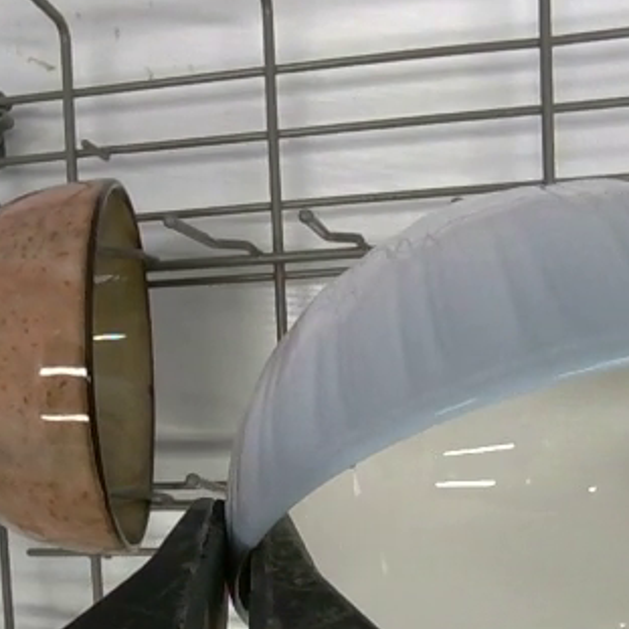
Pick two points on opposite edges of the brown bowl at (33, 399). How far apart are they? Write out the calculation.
Real span ≈ 10.5 cm
Edge pixels: (31, 195), (31, 536)
Span in pixels = 536 − 195 = 341 px
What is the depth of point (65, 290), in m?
0.22
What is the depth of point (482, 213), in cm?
11.5
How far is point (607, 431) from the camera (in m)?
0.18
